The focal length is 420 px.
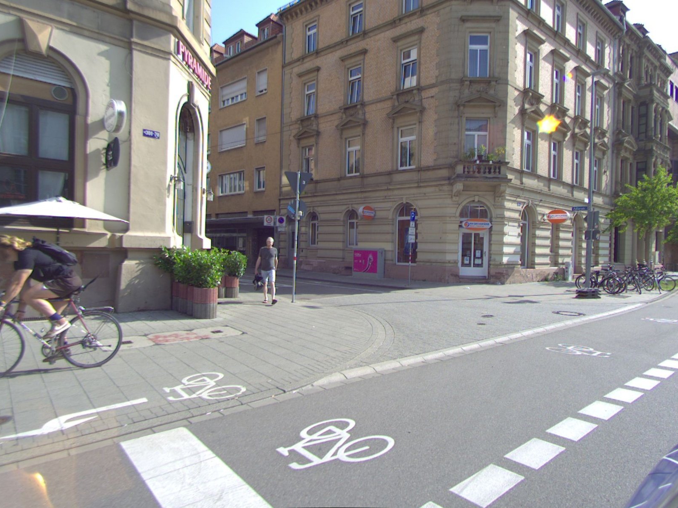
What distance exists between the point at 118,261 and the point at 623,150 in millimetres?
31010

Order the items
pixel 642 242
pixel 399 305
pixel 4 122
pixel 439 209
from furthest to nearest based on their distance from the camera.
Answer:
pixel 642 242, pixel 439 209, pixel 399 305, pixel 4 122

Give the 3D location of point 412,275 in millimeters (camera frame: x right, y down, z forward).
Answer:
(3565, 1010, 20390)

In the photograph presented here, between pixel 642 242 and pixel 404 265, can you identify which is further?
pixel 642 242

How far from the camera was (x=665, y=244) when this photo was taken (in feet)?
116

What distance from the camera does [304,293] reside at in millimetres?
14667

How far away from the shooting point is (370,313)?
1020cm

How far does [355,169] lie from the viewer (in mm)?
23307

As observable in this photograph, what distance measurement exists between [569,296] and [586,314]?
4.67m

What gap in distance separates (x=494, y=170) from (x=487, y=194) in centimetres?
119

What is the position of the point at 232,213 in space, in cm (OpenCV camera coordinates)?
(-781, -283, 3076)

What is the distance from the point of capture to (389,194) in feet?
70.1

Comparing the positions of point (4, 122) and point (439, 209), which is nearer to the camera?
point (4, 122)

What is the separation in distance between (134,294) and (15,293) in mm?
4494

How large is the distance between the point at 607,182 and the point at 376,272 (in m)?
17.5

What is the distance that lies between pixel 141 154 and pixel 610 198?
2890 centimetres

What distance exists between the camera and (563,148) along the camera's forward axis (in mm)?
22894

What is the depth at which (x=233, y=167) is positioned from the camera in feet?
99.8

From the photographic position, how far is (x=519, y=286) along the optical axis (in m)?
17.8

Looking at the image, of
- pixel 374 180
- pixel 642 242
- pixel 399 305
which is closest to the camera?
pixel 399 305

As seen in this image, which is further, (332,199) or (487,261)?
(332,199)

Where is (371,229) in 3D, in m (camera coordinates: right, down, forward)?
(1.71, -1.23, 22.17)

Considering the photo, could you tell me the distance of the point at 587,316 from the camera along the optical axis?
10213 millimetres
